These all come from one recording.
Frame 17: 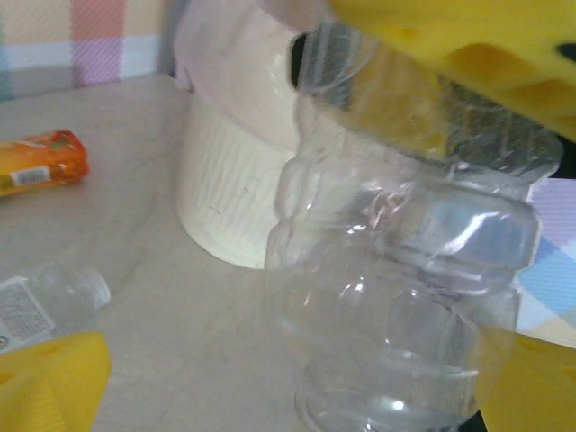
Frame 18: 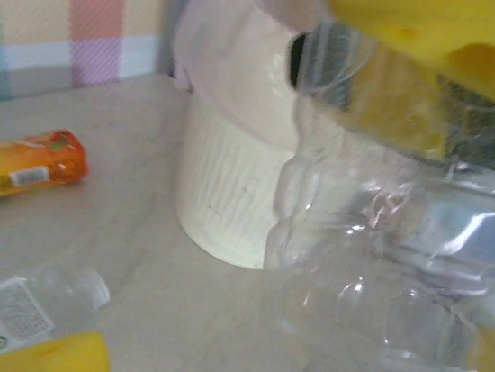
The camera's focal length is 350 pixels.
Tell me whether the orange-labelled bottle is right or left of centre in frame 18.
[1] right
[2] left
[2] left

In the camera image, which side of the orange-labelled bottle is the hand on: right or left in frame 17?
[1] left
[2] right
[2] right

